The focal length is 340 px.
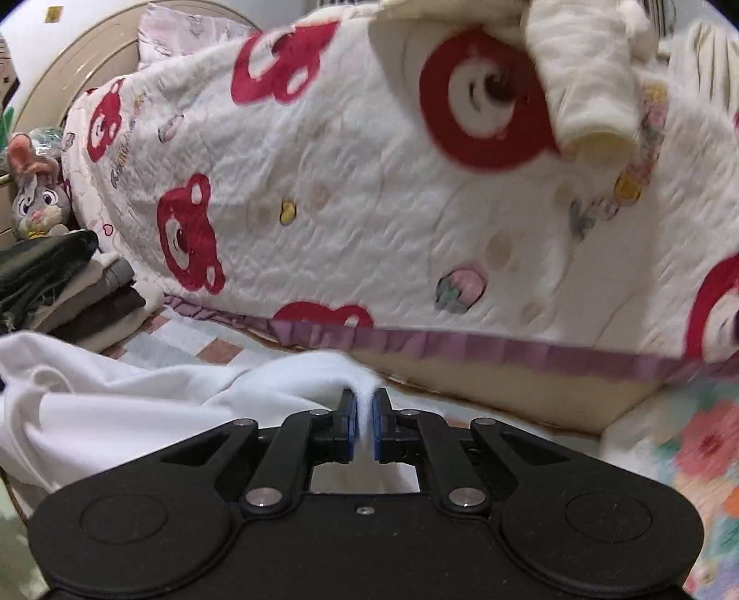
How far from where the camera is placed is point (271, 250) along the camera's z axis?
0.554m

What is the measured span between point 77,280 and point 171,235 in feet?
0.784

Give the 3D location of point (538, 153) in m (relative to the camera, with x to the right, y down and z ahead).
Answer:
(0.207, -0.197, 0.339)

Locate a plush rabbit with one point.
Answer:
(37,199)

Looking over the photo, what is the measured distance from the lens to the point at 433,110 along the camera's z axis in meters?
0.367

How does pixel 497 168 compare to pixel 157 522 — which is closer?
pixel 157 522

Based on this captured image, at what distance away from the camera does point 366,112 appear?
400 millimetres

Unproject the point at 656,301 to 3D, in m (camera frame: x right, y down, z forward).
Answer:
(0.380, -0.024, 0.331)

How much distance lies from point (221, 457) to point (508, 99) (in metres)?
0.439

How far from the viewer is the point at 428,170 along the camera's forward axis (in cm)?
40.4

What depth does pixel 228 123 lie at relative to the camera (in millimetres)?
480

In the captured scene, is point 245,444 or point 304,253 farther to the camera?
point 304,253

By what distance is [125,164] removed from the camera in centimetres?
61.7

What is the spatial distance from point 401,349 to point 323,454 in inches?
17.88

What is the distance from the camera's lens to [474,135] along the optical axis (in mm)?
362

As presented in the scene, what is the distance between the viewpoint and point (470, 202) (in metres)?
0.401

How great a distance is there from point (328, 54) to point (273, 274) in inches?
14.61

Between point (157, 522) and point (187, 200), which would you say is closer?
point (157, 522)
